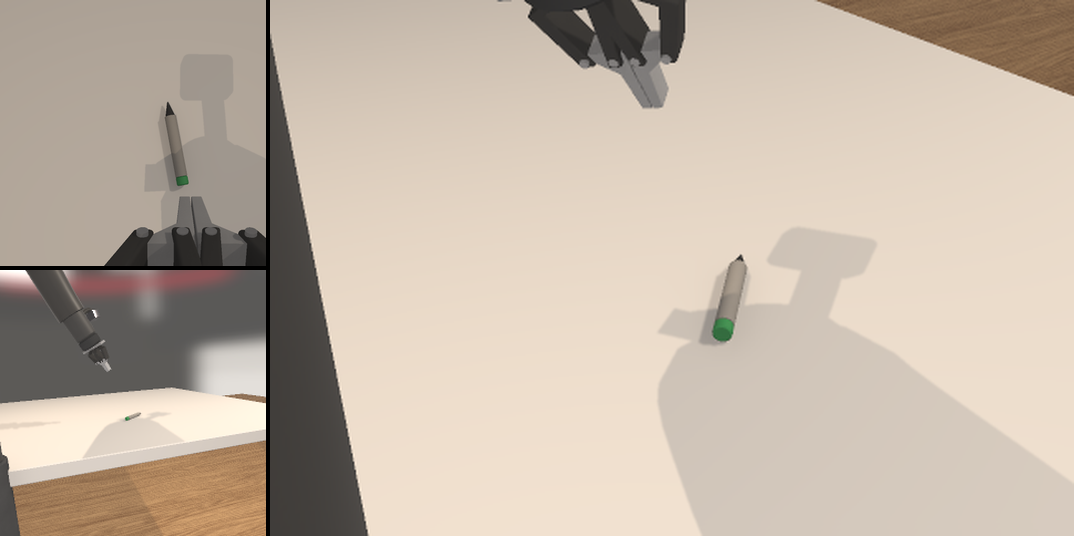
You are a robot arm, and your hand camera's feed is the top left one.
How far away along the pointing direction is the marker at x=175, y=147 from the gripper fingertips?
155 mm
